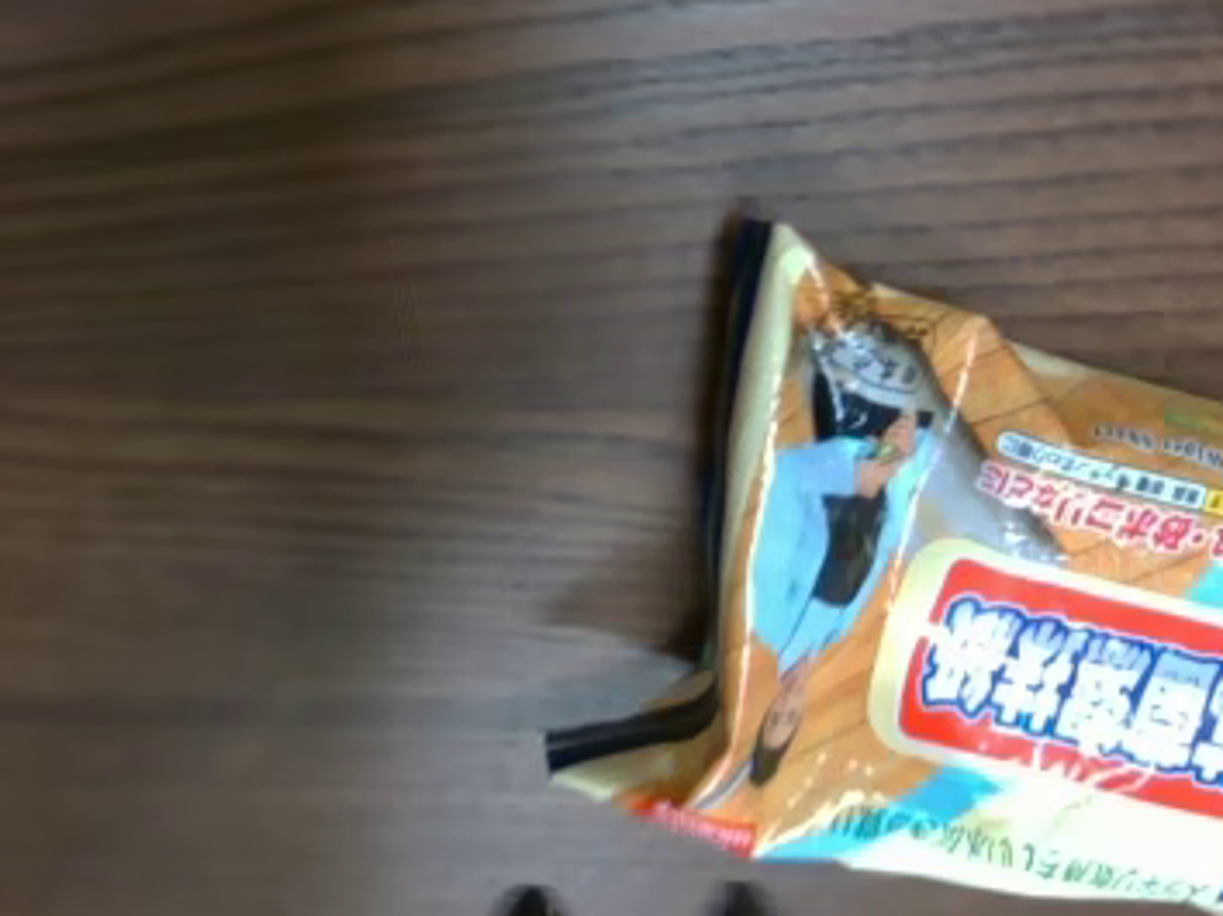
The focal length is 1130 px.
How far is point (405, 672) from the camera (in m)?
0.263
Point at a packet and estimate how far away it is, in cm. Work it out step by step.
Pixel: (1152, 637)
Edges: (1033, 892), (1190, 394)
Size in pixels = √((1190 - 1033)² + (892 - 394)²) = 522 px
Real size ≈ 11.7 cm
Distance = focal length · real size / size in pixels = 1130 · 11.7 / 522 = 25.3 cm
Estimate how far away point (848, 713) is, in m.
0.237
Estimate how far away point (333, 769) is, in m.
0.274
